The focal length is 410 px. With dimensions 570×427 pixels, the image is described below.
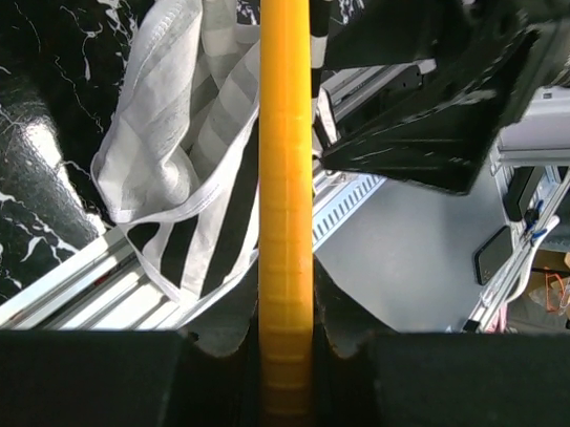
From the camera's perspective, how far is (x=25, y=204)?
0.330m

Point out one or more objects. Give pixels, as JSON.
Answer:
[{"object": "yellow hanger", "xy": [285, 109]}]

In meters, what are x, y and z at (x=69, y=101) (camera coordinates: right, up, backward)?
(-0.180, 0.094, -0.343)

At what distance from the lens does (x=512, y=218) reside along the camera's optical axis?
876 mm

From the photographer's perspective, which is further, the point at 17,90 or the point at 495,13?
the point at 17,90

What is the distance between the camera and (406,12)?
250mm

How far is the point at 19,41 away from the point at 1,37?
1.1cm

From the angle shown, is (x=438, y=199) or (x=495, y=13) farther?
(x=438, y=199)

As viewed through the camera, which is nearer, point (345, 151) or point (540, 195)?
point (345, 151)

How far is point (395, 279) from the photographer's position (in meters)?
0.638

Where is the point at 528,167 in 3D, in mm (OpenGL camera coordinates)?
(535, 101, -875)

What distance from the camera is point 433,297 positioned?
710mm

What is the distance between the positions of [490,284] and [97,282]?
0.770 m

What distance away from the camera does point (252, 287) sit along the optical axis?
105 millimetres

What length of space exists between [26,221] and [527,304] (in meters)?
3.085

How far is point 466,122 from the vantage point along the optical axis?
19.7cm

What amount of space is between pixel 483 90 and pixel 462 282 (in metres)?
0.673

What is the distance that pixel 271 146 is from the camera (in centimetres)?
8.3
